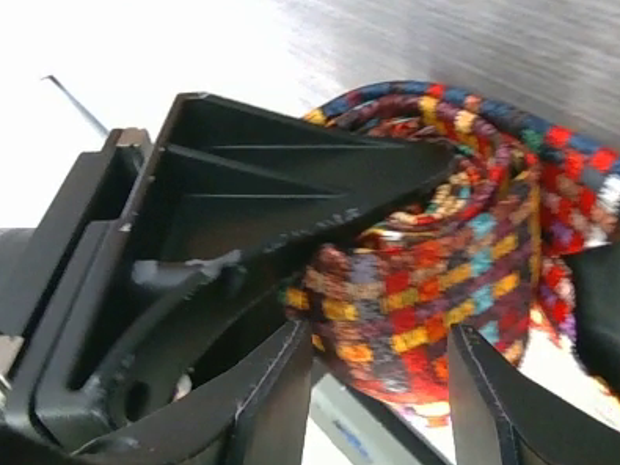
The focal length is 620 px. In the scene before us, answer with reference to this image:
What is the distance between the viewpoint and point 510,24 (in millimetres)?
151

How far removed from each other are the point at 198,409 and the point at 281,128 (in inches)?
4.08

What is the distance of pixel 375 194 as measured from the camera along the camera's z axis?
0.512 ft

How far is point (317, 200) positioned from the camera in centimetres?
16.1

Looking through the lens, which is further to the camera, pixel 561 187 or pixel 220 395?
pixel 561 187

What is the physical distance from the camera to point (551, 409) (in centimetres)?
8.4

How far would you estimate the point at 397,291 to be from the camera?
14.7 cm

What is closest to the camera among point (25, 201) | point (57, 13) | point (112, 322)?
point (112, 322)

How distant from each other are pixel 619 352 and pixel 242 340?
0.352 ft

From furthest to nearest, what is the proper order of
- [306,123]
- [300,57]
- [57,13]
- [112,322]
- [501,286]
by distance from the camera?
[57,13] > [300,57] > [306,123] > [501,286] > [112,322]

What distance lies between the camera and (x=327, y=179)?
16.5 centimetres

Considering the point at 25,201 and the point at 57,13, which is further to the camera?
the point at 25,201

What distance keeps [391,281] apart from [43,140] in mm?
813

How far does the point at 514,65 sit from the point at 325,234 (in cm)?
6.6

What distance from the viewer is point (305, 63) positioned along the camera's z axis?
0.806 feet

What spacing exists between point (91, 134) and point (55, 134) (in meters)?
0.199

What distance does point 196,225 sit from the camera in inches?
6.59

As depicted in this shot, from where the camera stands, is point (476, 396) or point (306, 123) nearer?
point (476, 396)

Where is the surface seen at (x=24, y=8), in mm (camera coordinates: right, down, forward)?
(-286, -226, 667)

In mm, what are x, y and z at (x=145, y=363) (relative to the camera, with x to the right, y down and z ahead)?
(-32, 26, 126)

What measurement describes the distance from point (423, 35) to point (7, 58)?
744 mm

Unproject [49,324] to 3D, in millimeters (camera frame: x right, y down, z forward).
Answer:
(-53, 19, 132)

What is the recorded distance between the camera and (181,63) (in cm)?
36.4
